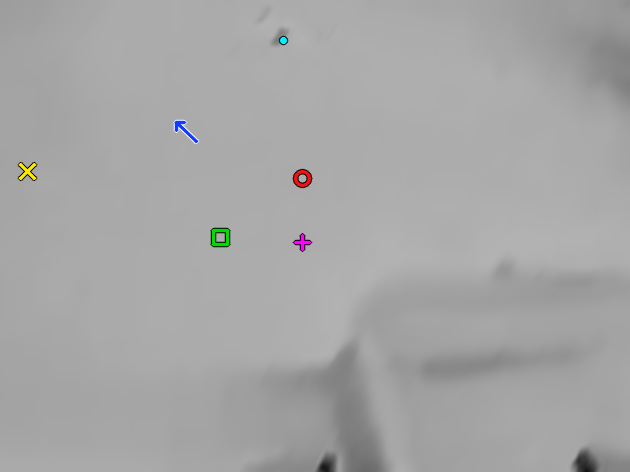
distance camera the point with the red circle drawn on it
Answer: About 28.3 cm.
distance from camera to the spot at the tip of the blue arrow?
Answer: About 28.9 cm.
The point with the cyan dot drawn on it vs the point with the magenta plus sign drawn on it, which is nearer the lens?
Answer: The point with the magenta plus sign drawn on it.
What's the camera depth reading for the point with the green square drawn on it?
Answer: About 24.3 cm.
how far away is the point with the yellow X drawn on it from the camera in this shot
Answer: About 24.0 cm.
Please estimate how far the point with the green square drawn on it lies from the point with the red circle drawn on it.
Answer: About 6.3 cm.
